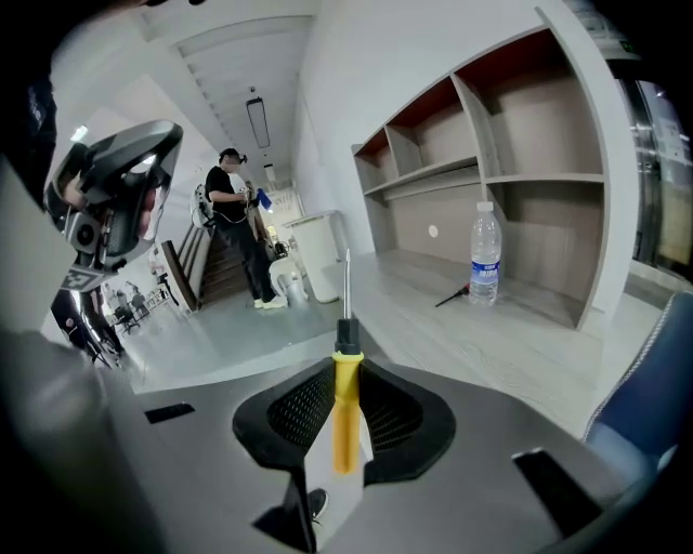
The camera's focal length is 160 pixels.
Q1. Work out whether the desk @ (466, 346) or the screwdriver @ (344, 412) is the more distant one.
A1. The desk.

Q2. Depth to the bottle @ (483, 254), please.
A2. Roughly 25.9 centimeters.

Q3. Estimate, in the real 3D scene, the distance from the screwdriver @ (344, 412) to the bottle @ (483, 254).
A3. Roughly 34.1 centimeters.

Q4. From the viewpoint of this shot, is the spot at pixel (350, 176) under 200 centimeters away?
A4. Yes.

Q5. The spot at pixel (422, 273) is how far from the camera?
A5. Roughly 53.6 centimeters.

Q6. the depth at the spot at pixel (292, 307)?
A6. Roughly 147.1 centimeters.

